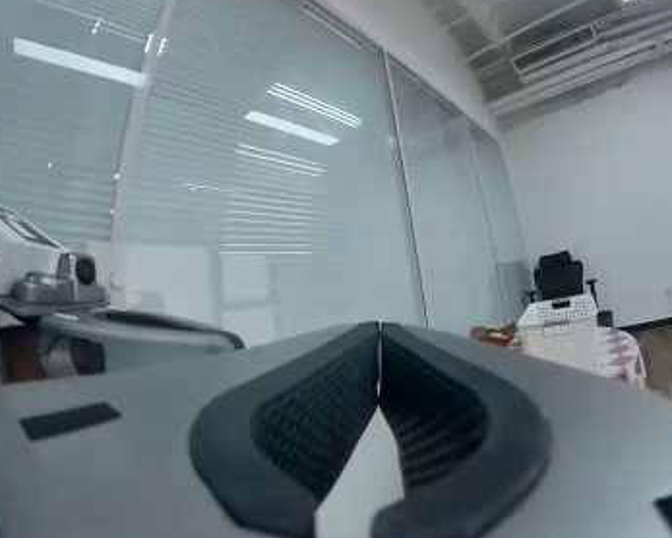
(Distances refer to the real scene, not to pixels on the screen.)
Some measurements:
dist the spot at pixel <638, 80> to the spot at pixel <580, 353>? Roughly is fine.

~134 in.

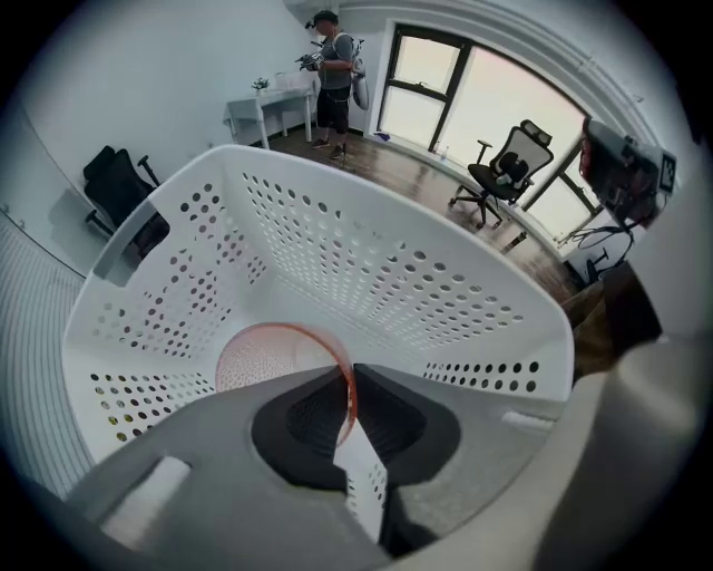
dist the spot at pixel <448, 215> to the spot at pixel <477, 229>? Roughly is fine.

~14 in.

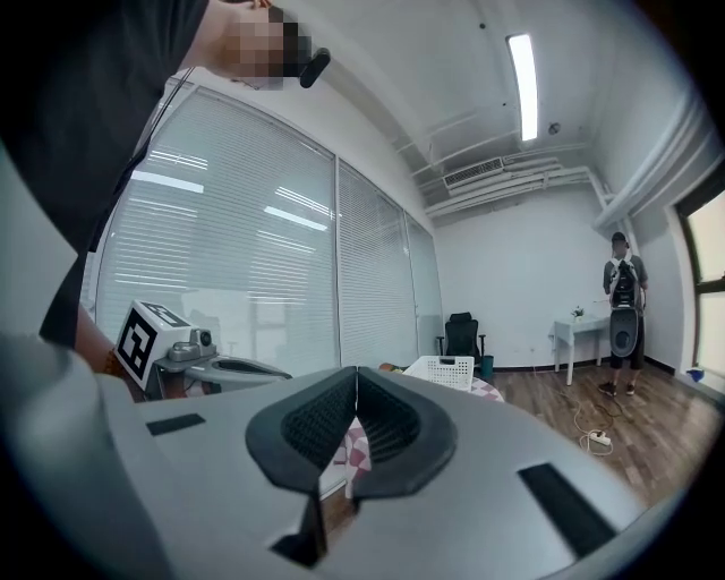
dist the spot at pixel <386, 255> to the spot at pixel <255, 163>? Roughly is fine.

~47 in.

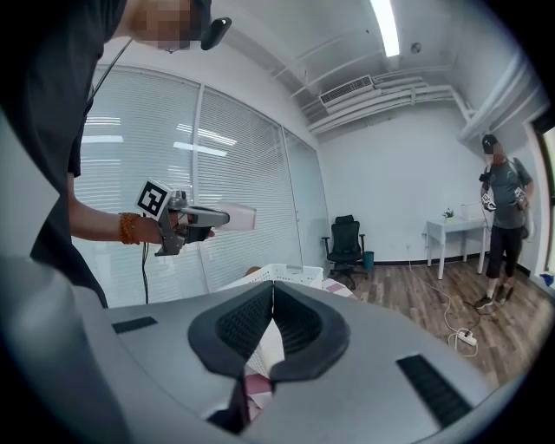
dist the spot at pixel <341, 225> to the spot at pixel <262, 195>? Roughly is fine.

~68 in.

